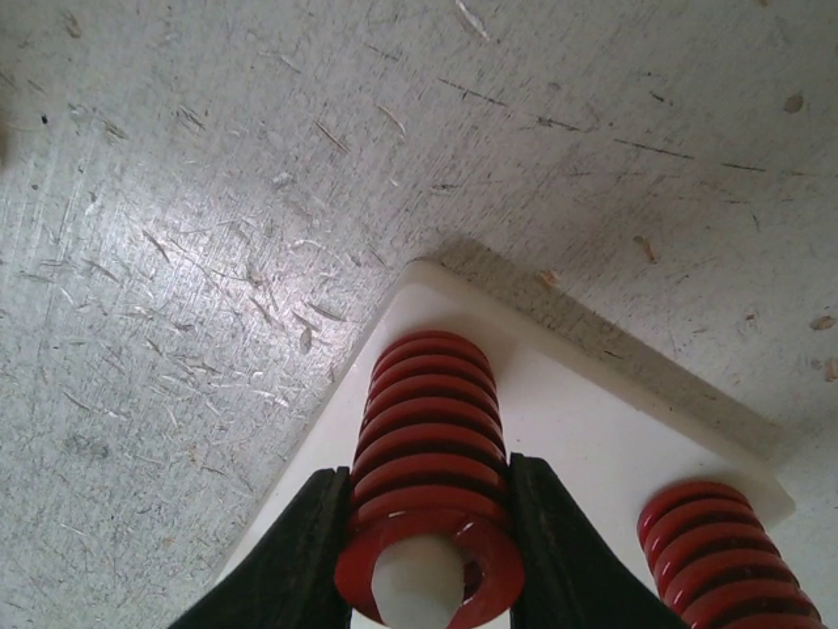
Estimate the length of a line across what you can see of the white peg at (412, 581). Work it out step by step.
Real span ≈ 1.4 cm
Edge pixels: (372, 581), (464, 581)
Span in the image = 464 - 372 = 92 px
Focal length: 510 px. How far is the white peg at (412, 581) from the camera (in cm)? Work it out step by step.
Depth = focal length · real span / span in the image = 510 · 1.4 / 92 = 7.8 cm
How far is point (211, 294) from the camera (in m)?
0.137
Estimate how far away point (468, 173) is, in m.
0.116
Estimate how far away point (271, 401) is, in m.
0.151
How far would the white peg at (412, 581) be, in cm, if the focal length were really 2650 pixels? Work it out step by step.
Depth = focal length · real span / span in the image = 2650 · 1.4 / 92 = 40.3 cm
